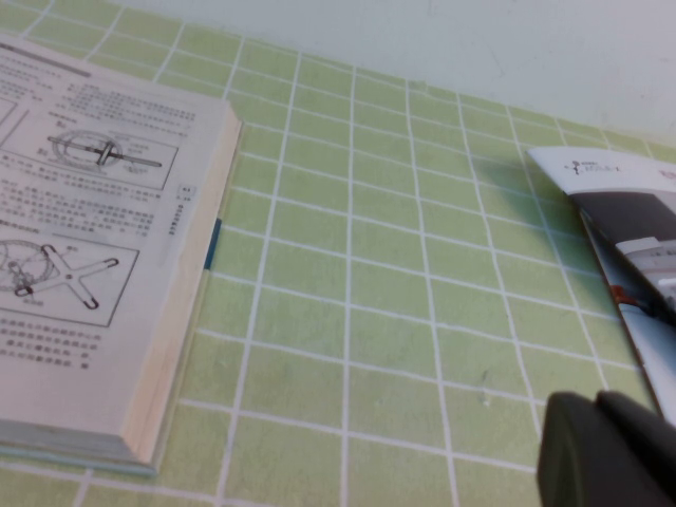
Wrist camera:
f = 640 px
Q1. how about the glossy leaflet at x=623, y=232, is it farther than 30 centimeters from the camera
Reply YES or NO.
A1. YES

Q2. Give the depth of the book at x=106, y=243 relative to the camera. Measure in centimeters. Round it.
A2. 32 centimeters

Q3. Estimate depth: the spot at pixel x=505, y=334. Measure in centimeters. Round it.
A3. 36 centimeters

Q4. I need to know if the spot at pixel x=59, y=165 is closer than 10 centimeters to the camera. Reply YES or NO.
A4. NO

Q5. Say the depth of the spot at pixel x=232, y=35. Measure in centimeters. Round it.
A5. 51 centimeters

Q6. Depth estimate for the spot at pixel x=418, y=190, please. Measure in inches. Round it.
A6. 17 inches

